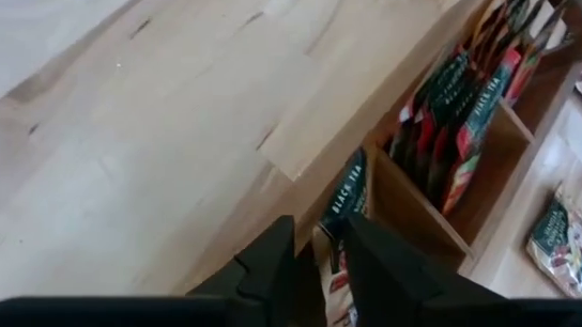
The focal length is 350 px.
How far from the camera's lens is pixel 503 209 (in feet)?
0.55

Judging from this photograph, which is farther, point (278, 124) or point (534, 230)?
point (534, 230)

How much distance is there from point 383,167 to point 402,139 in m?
0.01

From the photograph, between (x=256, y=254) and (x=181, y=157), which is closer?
(x=256, y=254)

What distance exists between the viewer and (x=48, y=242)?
0.449 feet

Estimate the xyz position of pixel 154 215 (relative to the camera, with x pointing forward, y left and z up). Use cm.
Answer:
(15.3, 6.1, -2.3)

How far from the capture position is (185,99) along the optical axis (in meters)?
0.17

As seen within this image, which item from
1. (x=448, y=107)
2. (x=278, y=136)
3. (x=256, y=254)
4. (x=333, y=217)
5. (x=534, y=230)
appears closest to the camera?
(x=256, y=254)

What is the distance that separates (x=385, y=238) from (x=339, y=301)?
0.03m

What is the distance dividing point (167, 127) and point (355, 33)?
12.7cm

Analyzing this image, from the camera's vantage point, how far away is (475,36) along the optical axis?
0.15 m

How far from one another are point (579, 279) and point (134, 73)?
1.038ft

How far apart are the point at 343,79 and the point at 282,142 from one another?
0.185 ft

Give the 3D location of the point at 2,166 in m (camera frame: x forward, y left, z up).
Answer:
(0.136, 0.114, -0.001)

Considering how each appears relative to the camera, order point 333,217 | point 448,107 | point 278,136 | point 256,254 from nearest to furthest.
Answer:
point 256,254 → point 333,217 → point 448,107 → point 278,136

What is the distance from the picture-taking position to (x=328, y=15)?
8.21 inches

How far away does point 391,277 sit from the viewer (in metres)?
0.07

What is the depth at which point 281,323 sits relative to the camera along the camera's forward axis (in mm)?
74

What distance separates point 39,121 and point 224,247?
0.10 meters

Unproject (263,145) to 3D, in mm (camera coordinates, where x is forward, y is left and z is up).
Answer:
(178, 14, 9)

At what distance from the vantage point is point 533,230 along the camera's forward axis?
0.24m

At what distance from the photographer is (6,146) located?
137 millimetres

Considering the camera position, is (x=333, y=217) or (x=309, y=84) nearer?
(x=333, y=217)
